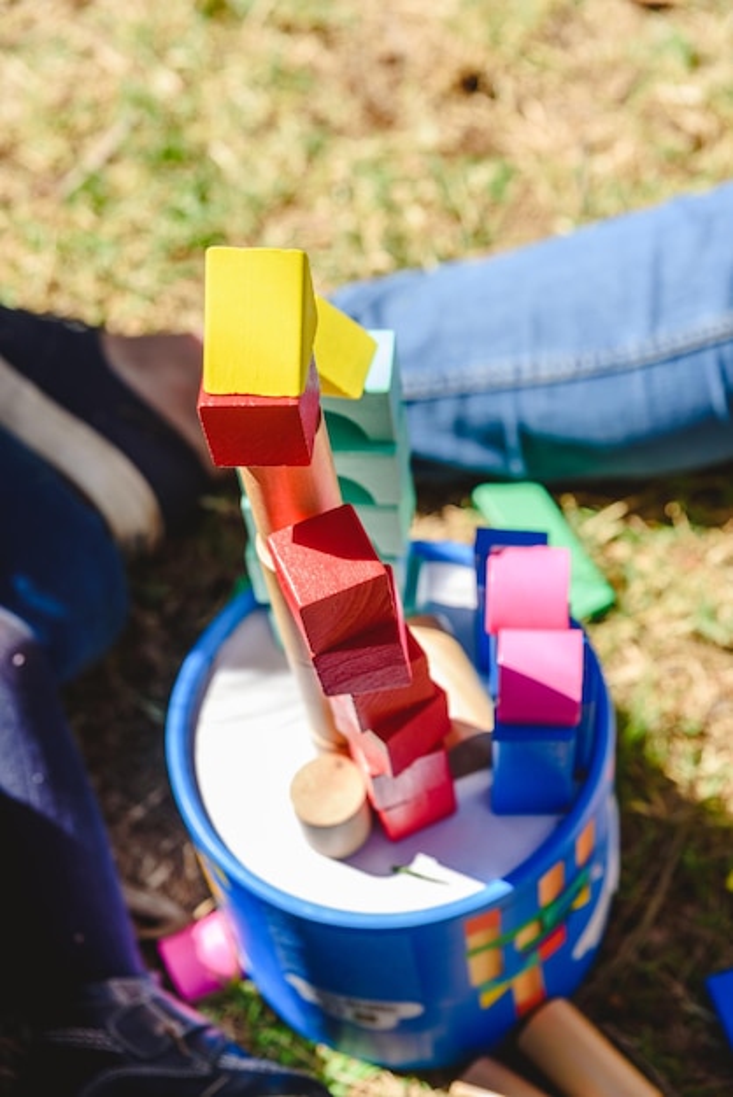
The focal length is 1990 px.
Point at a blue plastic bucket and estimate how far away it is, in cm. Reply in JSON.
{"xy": [412, 947], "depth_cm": 69.8}
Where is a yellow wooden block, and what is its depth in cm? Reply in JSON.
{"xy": [258, 321], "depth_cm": 56.8}
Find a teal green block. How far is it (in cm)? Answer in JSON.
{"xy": [558, 535], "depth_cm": 92.2}
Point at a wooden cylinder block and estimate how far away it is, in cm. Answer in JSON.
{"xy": [332, 805], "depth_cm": 70.4}
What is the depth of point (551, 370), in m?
0.908
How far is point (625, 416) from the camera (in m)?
0.906
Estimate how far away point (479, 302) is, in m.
0.932
